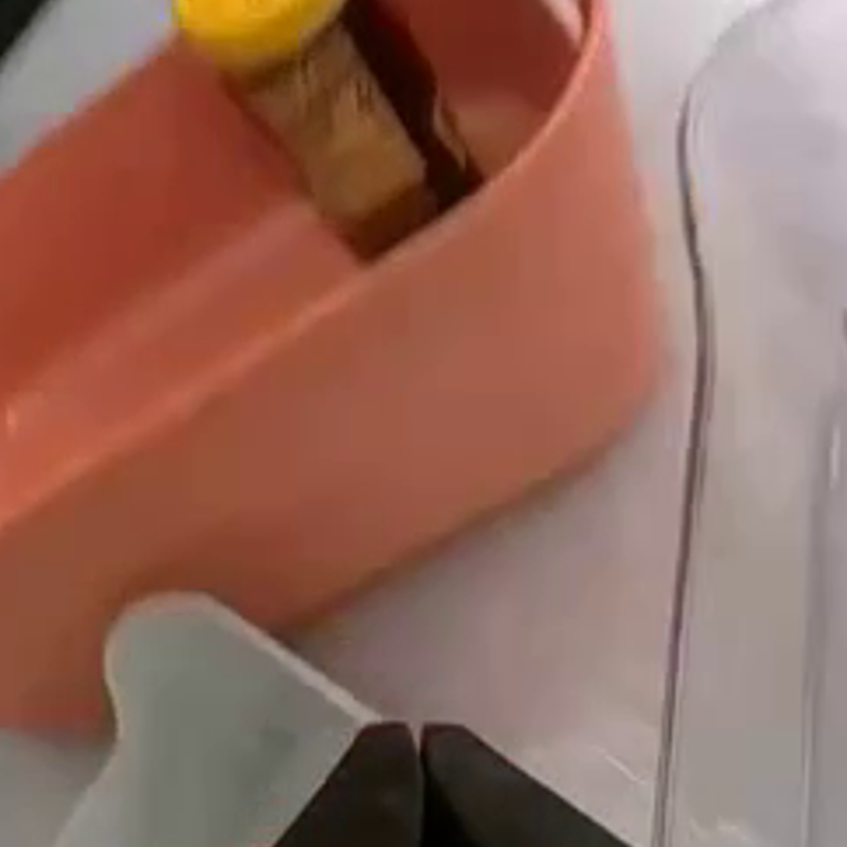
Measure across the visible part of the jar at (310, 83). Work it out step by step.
True span ≈ 4.6 cm
Endpoints: (258, 121), (397, 21)
Span in the image = √((397 - 258)² + (121 - 21)²) = 171 px
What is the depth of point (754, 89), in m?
0.330
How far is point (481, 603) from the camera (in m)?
0.311
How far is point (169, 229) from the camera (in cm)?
39.0
